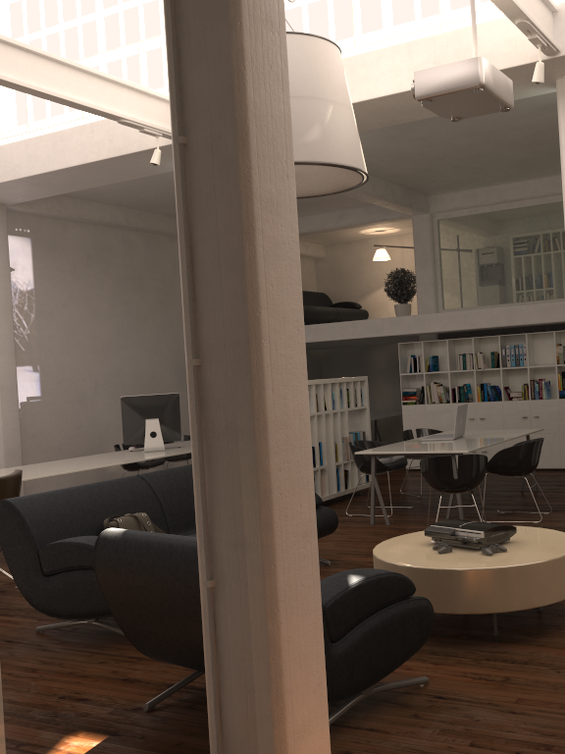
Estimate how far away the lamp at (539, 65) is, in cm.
827.3
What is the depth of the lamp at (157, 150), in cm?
1046.9
